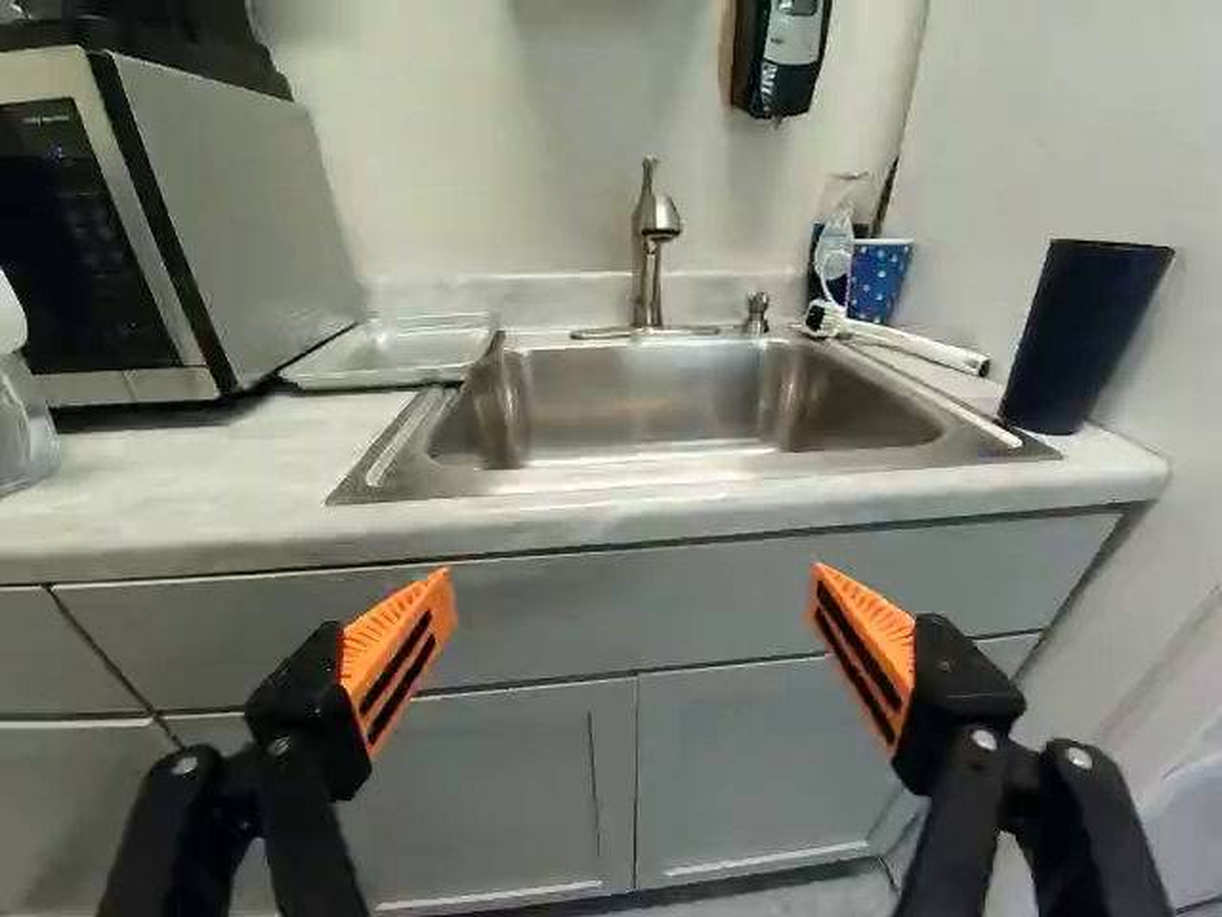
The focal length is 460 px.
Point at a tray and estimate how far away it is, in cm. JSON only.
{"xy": [392, 348], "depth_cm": 72.4}
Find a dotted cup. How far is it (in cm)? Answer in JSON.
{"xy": [877, 279], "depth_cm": 71.3}
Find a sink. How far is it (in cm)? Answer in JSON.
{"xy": [629, 405], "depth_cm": 78.7}
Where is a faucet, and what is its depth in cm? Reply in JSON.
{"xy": [653, 222], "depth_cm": 52.1}
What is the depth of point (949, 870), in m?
0.080
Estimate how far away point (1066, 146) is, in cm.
46.4
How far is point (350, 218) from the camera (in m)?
0.748
